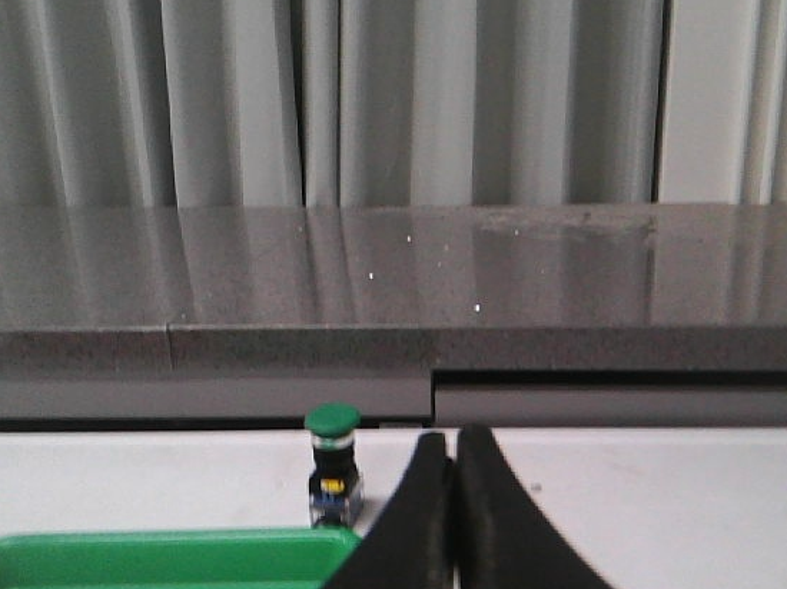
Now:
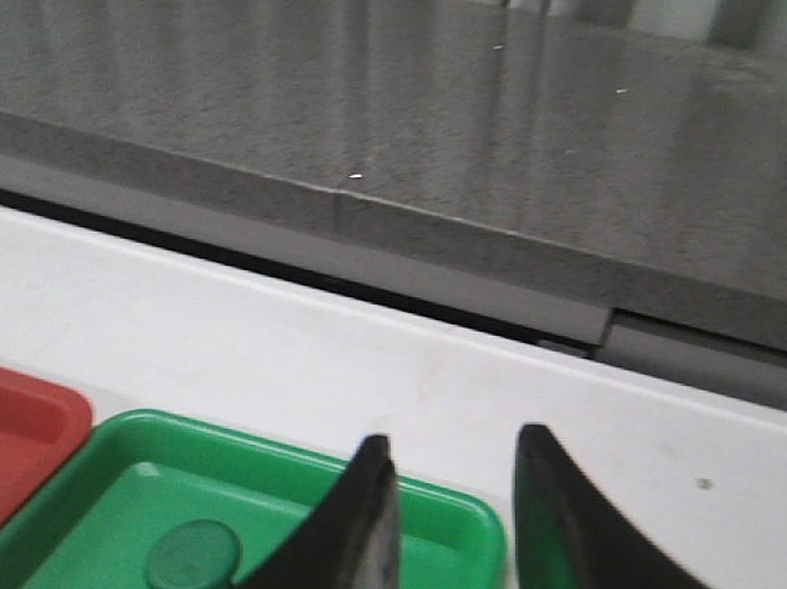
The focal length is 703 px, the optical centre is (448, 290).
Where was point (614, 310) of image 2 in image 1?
[433, 376]
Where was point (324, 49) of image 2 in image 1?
[141, 249]
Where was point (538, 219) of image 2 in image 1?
[352, 316]
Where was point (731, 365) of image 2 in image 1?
[537, 400]
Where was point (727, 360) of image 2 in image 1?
[533, 397]
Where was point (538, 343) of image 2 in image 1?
[379, 426]
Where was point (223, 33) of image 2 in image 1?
[41, 253]
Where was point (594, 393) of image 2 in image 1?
hidden
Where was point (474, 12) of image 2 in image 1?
[276, 211]
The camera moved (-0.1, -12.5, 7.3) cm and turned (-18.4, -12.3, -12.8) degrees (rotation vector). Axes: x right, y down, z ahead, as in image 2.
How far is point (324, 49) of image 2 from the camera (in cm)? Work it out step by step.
Same point in image 1: (141, 249)
Lens distortion: small
Corrected for the turn = (141, 249) rotated by (18.4, 12.3, 12.8) degrees = (332, -32)
Shift in y = -32 - 49 = -81 px
Pixels from centre = -32 - 290 = -322 px
Depth = (focal length * move down - pixels from centre * move ahead) / shift = (703 * (-12.5) - (-322) * 7.3) / (-81) = (-8787.5 - (-2350.6)) / (-81) = -6436.9 / (-81) = 79.5 cm
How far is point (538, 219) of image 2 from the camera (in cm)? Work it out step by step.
Same point in image 1: (352, 316)
Lens distortion: small
Corrected for the turn = (352, 316) rotated by (18.4, 12.3, 12.8) degrees = (525, 80)
Shift in y = 80 - 219 = -139 px
Pixels from centre = 80 - 290 = -210 px
Depth = (focal length * move down - pixels from centre * move ahead) / shift = (703 * (-12.5) - (-210) * 7.3) / (-139) = (-8787.5 - (-1533)) / (-139) = -7254.5 / (-139) = 52.2 cm
